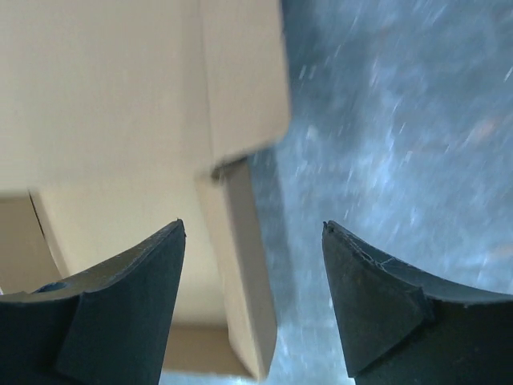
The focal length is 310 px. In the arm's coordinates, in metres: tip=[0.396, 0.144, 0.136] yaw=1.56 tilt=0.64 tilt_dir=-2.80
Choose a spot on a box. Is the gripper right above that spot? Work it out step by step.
Box: at (139, 103)
Spot straight below the gripper: (290, 172)
Error right in the picture ≈ -0.104 m
Error up in the picture ≈ 0.056 m
Picture right, in the arm's axes = (cos(yaw), sin(yaw)) = (cos(1.56), sin(1.56)) = (0.011, 1.000)
Picture up, in the arm's axes = (-sin(yaw), cos(yaw)) = (-1.000, 0.011)
Move = error right × picture right + error up × picture up = -0.104 × (0.011, 1.000) + 0.056 × (-1.000, 0.011) = (-0.057, -0.103) m
Goal = tip + move = (0.396, 0.144) + (-0.057, -0.103) = (0.339, 0.041) m
Length of the move = √((-0.057)² + (-0.103)²) = 0.118 m
Lined up (within 0.02 m)? 0.118 ≥ 0.02, so no
